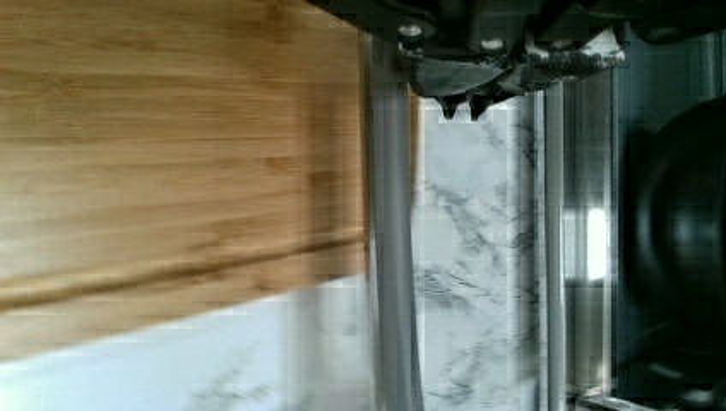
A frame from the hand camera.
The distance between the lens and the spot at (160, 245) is 18.1 centimeters.
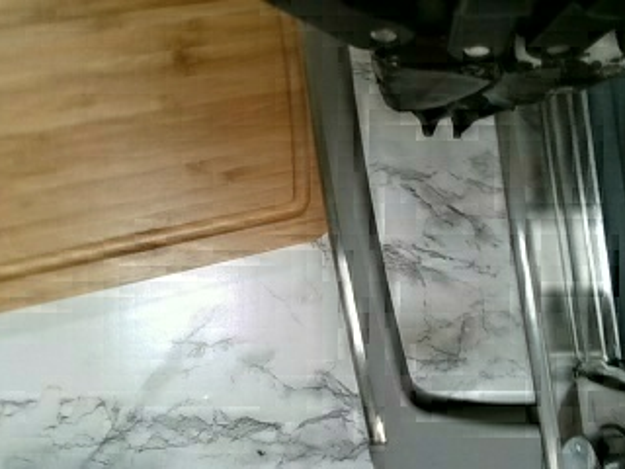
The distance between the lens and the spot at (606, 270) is 32.3 centimeters.
